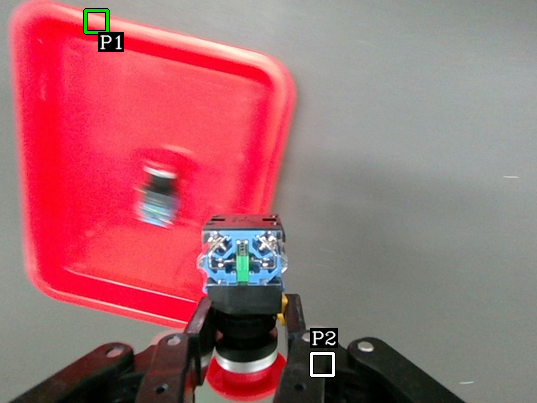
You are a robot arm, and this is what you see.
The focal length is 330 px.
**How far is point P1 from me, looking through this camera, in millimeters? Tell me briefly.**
Approximately 299 mm.

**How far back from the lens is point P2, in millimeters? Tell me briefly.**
Looks like 100 mm.

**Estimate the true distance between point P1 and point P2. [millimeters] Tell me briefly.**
Around 346 mm, point to point.

